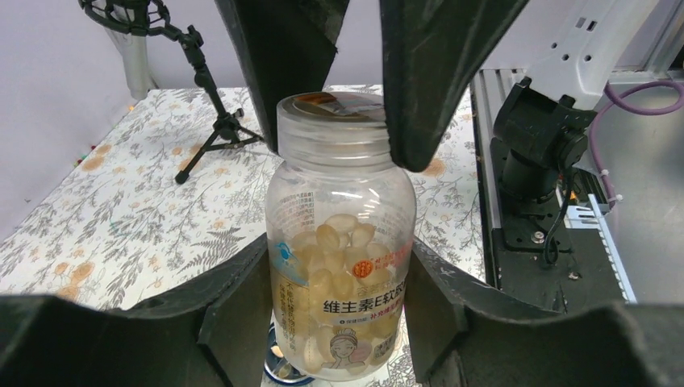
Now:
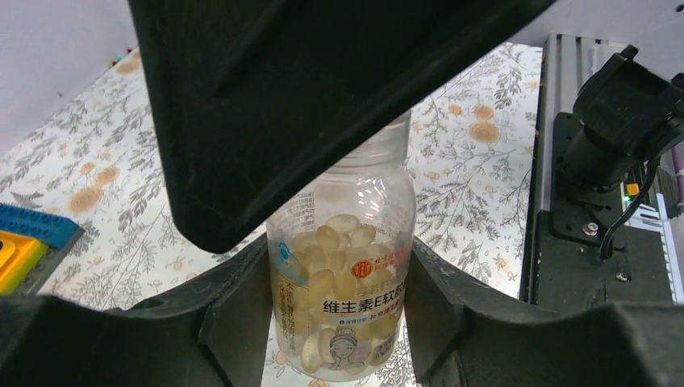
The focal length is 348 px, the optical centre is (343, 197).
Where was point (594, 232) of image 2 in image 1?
[541, 240]
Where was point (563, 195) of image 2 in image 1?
[509, 211]
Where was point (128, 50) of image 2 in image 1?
[92, 146]
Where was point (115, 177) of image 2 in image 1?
[90, 272]
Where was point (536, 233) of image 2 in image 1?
[493, 250]
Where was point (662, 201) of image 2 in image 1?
[594, 201]
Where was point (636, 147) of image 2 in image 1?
[547, 159]
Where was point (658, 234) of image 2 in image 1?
[596, 230]
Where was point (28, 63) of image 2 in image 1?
out of view
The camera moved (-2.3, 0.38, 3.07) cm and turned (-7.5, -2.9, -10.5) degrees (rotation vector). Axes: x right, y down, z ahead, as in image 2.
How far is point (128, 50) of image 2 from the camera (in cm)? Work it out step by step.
Same point in image 1: (92, 146)
Lens distortion: small
Without the rotation = (92, 146) rotated by (7.5, 2.9, 10.5) degrees = (127, 57)
Parallax in y = 57 - 50 = 7 px, too small to triangulate
Depth by eye ≈ 66.8 cm
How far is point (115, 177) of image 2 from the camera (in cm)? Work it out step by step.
Same point in image 1: (90, 272)
Lens distortion: small
Without the rotation = (90, 272) rotated by (7.5, 2.9, 10.5) degrees = (114, 181)
Parallax in y = 181 - 177 = 4 px, too small to triangulate
Depth by eye ≈ 46.0 cm
